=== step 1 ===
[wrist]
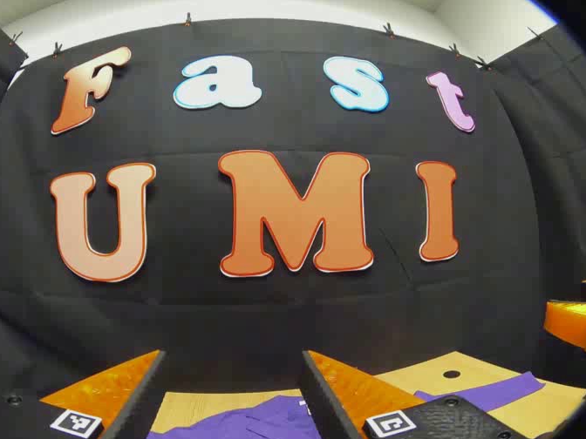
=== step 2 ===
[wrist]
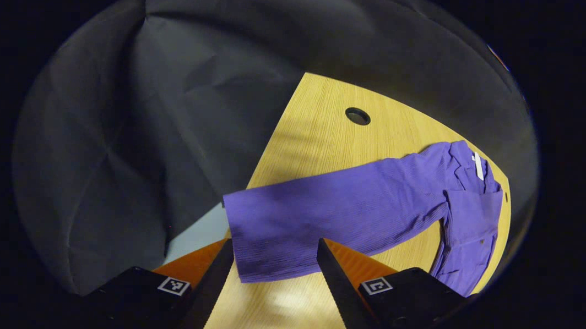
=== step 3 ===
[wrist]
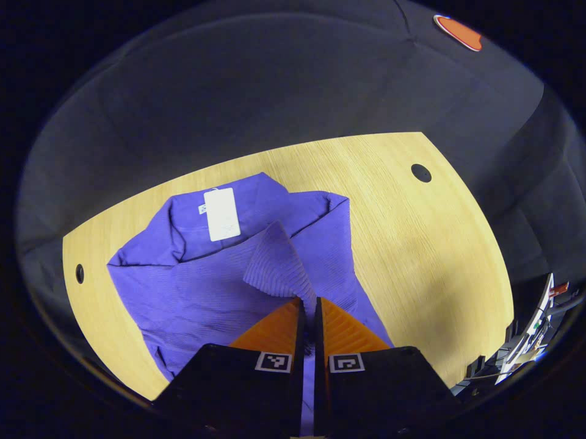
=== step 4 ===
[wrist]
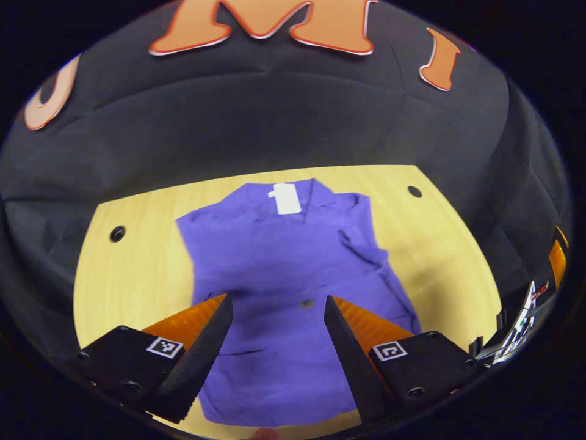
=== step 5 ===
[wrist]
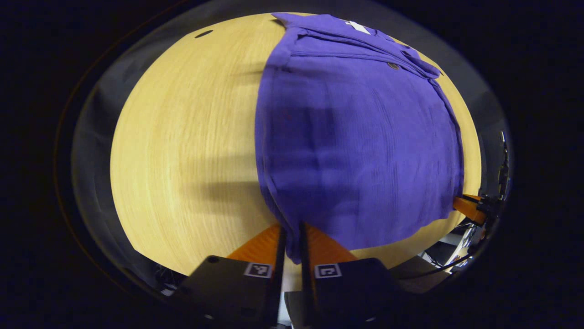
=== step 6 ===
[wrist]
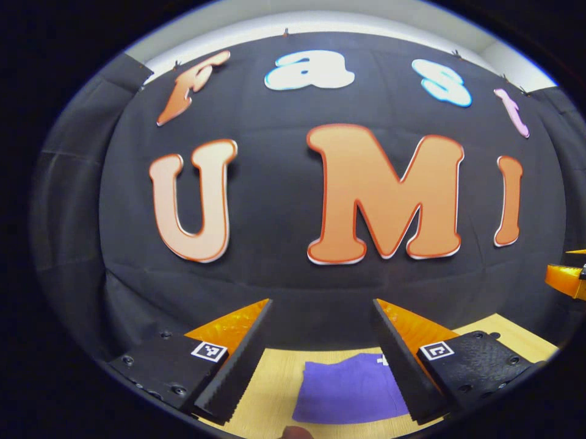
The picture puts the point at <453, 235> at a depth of 308 millimeters.
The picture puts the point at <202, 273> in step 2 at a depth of 77 millimeters.
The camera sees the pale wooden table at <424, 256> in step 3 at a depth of 288 millimeters.
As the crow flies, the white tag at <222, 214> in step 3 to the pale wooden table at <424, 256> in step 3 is 365 millimeters.
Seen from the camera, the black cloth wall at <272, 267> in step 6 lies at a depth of 376 millimeters.
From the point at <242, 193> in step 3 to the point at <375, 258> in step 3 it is 255 millimeters.
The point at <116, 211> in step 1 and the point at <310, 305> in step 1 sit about 571 millimeters from each other.
